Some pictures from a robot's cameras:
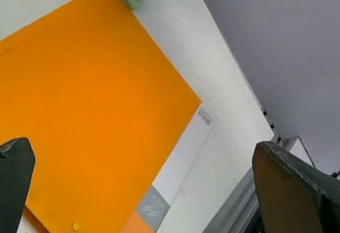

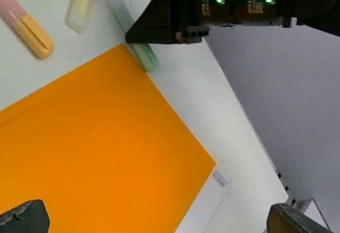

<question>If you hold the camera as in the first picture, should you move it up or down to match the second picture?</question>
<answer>Up.</answer>
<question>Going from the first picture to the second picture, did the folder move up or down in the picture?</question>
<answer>Down.</answer>
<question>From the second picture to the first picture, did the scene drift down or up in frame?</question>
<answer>Up.</answer>
